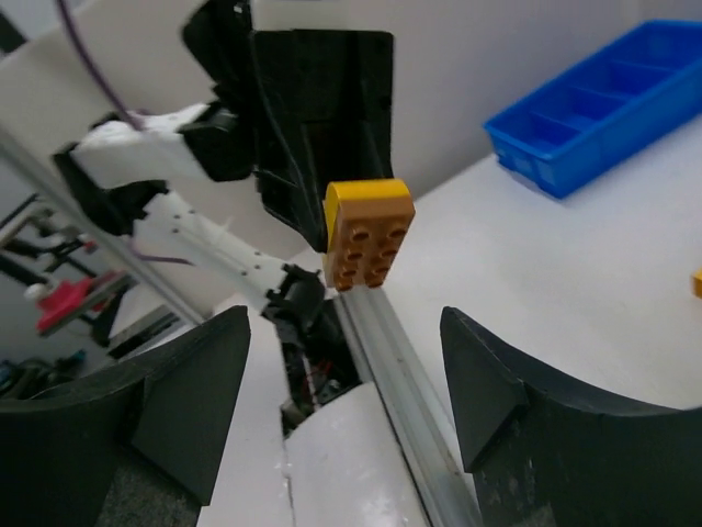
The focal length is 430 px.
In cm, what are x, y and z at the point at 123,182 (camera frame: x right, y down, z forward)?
(-26.2, -8.6, 47.1)

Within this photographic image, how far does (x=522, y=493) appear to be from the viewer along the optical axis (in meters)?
0.073

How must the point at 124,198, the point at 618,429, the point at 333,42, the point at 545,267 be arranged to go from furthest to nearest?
the point at 545,267
the point at 124,198
the point at 333,42
the point at 618,429

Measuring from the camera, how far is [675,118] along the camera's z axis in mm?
627

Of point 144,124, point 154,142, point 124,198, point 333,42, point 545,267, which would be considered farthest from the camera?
point 545,267

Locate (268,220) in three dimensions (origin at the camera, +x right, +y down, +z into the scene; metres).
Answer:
(-0.183, -0.080, 0.853)

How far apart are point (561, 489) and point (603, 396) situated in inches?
0.76

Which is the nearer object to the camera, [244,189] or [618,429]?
[618,429]

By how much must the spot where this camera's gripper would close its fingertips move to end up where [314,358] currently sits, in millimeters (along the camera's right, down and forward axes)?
(-64, 129, 501)

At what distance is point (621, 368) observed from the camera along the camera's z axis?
43.9 cm

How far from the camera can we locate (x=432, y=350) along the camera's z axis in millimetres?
575

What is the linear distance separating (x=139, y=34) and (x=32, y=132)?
0.753 ft

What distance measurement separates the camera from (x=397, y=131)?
2.708ft

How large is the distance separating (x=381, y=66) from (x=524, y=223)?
48.4 centimetres

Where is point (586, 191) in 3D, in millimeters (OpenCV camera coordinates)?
(339, -103, 642)

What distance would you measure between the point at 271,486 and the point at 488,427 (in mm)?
540

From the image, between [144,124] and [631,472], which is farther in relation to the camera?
[144,124]

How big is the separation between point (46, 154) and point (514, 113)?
0.786m

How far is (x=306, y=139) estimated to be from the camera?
0.226m

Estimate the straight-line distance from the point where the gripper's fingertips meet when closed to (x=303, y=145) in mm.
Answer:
111

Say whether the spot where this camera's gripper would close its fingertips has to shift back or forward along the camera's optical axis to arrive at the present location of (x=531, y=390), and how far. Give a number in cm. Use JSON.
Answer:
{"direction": "back", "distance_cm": 7.3}

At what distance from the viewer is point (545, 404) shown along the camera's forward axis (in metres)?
0.067

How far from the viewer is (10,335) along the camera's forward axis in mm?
2359

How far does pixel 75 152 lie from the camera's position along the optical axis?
461mm

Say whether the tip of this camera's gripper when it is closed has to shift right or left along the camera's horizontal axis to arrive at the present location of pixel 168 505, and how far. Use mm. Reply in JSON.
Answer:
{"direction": "left", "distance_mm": 34}

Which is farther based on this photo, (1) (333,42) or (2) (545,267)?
(2) (545,267)

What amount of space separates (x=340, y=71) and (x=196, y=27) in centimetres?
12.2
